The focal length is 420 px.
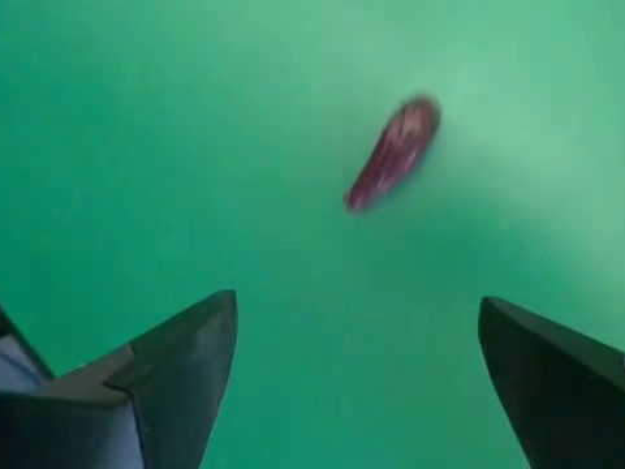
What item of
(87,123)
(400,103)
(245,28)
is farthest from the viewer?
(87,123)

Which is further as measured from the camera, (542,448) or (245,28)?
(245,28)

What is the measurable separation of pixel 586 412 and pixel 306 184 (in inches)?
6.36

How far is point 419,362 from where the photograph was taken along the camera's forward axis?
20.5 centimetres

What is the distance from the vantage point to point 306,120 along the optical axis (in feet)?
0.69

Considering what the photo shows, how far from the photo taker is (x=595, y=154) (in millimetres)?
171

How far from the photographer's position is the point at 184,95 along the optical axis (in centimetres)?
22.9

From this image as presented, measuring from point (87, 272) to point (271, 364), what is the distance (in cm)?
13.0

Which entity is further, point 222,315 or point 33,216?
point 33,216

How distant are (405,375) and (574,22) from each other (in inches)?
6.77

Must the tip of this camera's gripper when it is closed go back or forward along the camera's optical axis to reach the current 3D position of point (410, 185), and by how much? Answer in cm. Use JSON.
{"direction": "forward", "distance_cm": 8.8}

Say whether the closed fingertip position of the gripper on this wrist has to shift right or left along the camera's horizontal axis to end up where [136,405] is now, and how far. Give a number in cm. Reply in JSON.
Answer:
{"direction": "left", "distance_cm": 3.8}

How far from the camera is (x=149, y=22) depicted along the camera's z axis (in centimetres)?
23.1

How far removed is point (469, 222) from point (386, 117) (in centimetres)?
6.1

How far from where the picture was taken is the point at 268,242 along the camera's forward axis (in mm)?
223

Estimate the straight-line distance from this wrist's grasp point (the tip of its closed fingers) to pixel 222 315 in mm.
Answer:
37

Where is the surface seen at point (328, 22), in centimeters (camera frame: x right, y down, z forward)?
(0.8, -10.0, 20.0)

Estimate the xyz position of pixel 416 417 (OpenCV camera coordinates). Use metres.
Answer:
(0.052, 0.091, 0.208)

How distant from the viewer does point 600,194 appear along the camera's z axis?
0.17 meters

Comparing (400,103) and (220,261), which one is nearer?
(400,103)

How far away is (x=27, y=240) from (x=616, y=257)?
0.33 metres

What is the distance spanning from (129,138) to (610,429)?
24.9cm

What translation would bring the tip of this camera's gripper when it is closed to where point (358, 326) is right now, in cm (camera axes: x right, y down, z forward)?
(1.0, 2.7, 10.4)

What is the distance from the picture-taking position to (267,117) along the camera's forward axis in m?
0.21

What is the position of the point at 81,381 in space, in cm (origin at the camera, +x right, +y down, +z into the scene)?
(-3.3, 2.1, 6.2)

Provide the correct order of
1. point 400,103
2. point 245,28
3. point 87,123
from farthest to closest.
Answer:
point 87,123, point 245,28, point 400,103

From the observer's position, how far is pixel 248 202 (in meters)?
0.22
